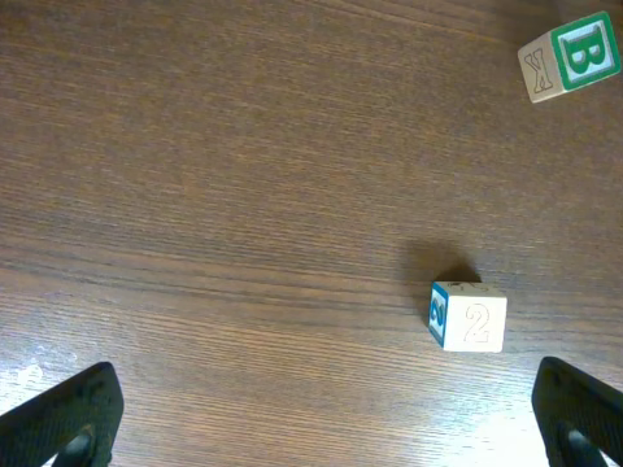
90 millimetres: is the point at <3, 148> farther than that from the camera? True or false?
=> True
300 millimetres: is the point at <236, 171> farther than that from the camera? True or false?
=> False
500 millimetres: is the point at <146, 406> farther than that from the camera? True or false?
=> False
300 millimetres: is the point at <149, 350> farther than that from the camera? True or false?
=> False
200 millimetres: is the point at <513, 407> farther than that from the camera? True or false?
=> True
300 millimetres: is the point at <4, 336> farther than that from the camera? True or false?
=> False
